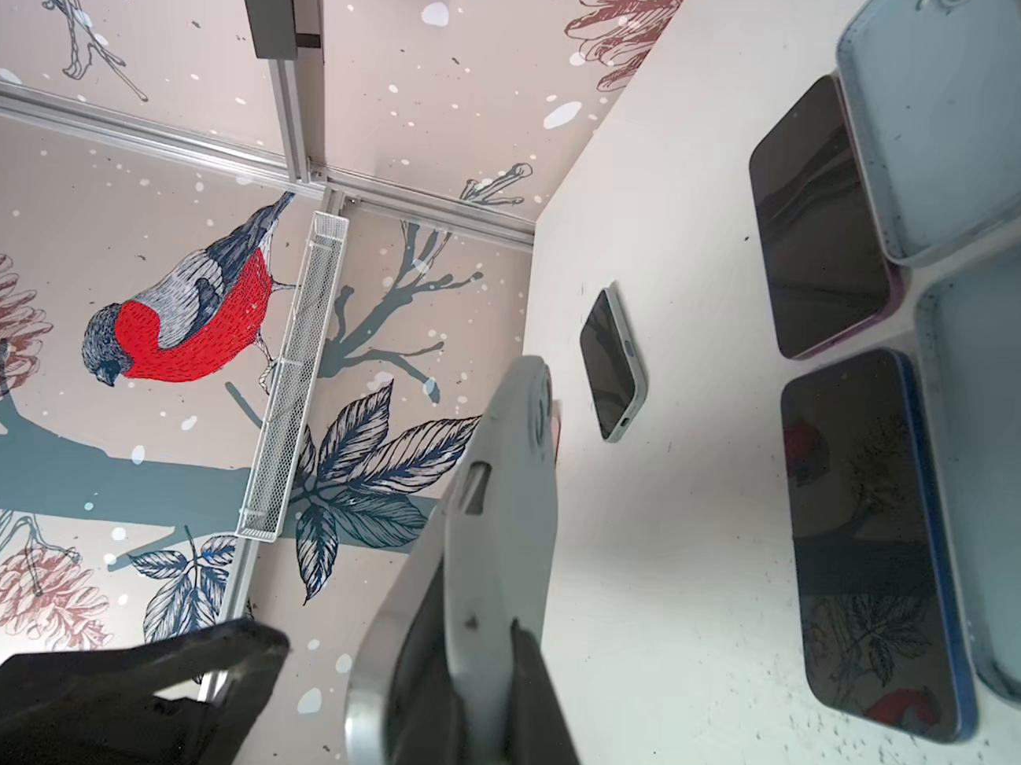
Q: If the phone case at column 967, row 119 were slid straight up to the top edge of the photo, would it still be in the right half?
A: yes
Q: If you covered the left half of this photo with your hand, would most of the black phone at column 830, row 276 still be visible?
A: yes
